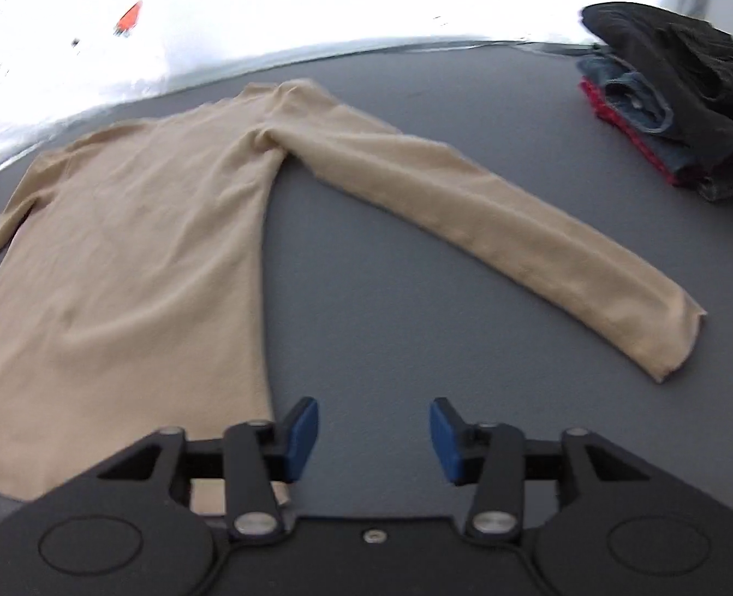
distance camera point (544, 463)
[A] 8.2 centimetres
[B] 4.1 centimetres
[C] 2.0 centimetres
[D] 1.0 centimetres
[A]
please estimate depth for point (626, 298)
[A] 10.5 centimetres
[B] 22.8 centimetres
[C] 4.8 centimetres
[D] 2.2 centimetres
[B]
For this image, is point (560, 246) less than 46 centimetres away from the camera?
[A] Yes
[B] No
[A]
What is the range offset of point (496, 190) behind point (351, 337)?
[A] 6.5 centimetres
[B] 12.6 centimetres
[A]
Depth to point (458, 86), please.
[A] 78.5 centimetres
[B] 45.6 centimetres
[B]
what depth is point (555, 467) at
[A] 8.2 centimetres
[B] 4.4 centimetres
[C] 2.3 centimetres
[A]
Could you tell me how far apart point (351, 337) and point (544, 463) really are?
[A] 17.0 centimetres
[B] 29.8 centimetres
[A]
